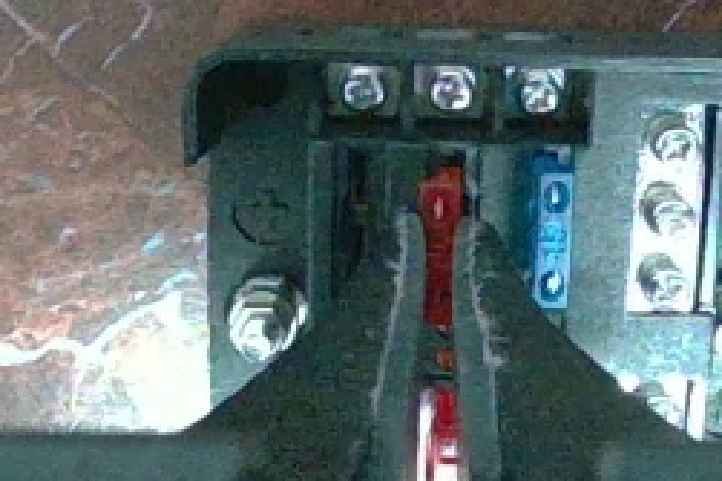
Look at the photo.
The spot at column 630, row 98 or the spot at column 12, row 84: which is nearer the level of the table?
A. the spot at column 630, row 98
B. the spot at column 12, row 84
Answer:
B
